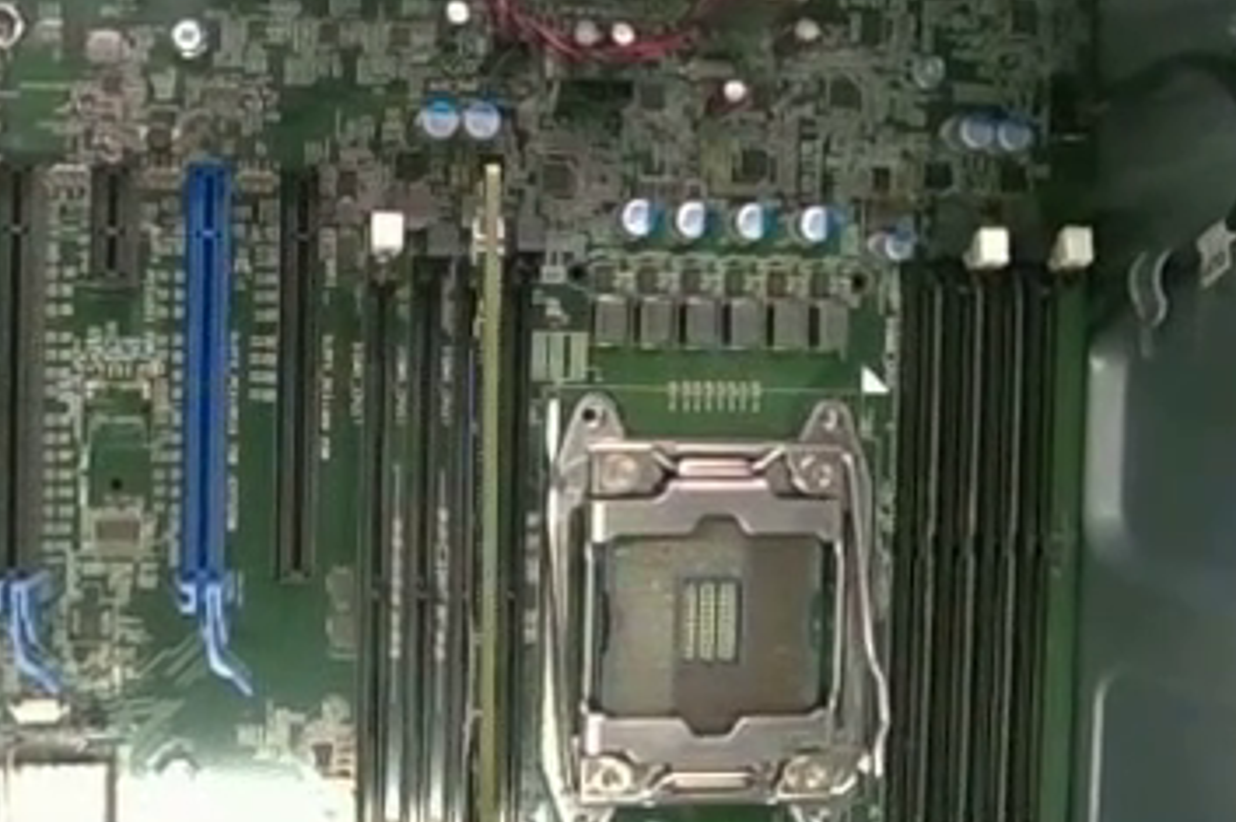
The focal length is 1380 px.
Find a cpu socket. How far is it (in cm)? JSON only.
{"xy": [712, 624], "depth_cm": 31.7}
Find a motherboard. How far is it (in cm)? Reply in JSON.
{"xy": [285, 435], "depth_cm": 30.7}
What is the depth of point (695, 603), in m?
0.316
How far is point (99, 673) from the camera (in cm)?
30.7
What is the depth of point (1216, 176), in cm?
28.3
